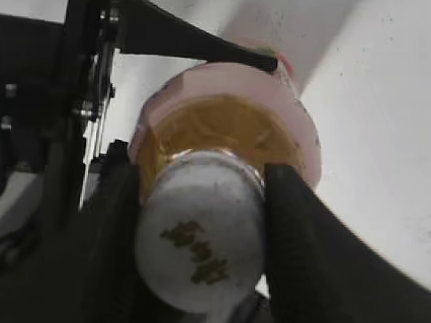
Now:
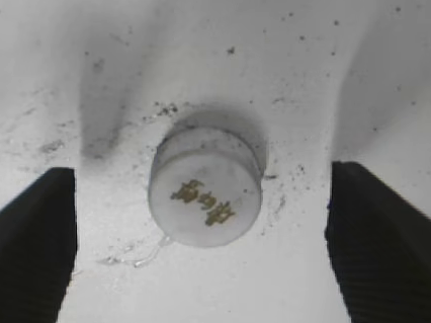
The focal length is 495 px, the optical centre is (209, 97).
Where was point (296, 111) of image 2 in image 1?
out of view
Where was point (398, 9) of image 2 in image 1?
out of view
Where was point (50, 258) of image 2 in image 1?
on the gripper
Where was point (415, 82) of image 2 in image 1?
out of view
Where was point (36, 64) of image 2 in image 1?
out of view
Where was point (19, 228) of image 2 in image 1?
on the gripper
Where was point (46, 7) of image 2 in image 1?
out of view
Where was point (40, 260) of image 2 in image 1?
on the gripper
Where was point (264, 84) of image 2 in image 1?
out of view
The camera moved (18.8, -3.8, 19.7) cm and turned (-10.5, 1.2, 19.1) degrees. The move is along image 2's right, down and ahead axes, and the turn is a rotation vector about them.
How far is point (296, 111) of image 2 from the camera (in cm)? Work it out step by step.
Match in image 1: out of view, so can't triangulate
Depth by eye: about 12.3 cm
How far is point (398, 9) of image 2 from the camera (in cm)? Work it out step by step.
Match in image 1: out of view, so can't triangulate
Depth by eye: about 11.2 cm
